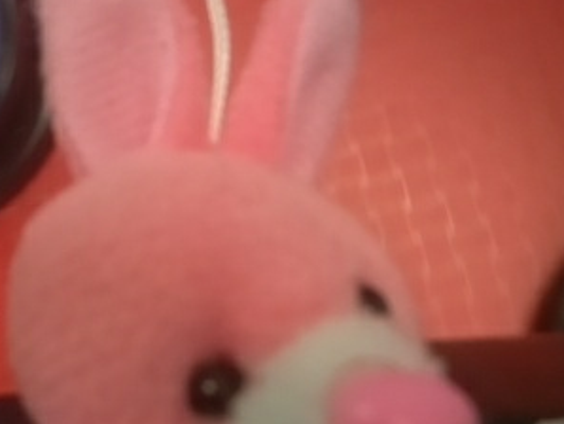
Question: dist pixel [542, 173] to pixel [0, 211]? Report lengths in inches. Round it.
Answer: 5 inches

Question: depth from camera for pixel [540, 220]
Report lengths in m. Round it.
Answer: 0.15 meters

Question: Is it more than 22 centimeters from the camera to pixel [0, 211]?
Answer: no

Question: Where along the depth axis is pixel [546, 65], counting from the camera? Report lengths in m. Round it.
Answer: 0.15 meters

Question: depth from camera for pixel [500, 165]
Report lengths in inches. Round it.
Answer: 6 inches

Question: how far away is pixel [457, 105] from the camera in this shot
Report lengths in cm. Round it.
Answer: 15 centimeters

